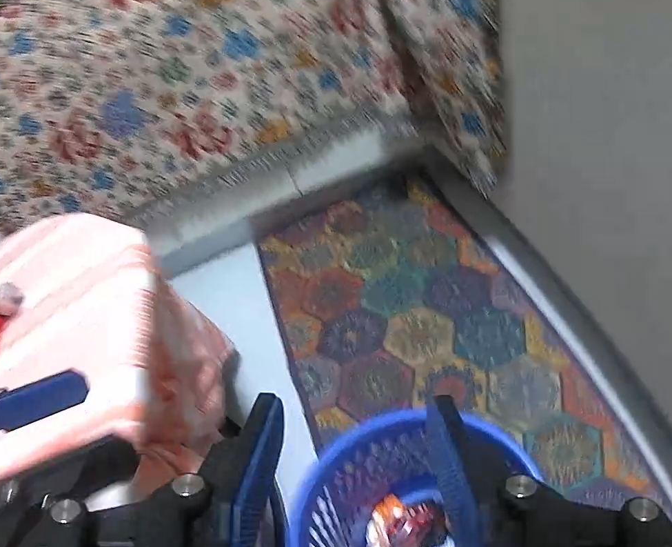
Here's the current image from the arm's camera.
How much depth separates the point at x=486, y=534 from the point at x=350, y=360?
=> 70.3 cm
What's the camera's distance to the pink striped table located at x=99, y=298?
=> 33.9 cm
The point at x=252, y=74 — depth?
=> 74.8 cm
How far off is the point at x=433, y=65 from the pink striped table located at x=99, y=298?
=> 59.2 cm
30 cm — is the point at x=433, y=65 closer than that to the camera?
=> no
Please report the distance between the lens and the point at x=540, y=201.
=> 60.2 cm
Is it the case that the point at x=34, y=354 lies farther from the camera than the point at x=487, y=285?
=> no
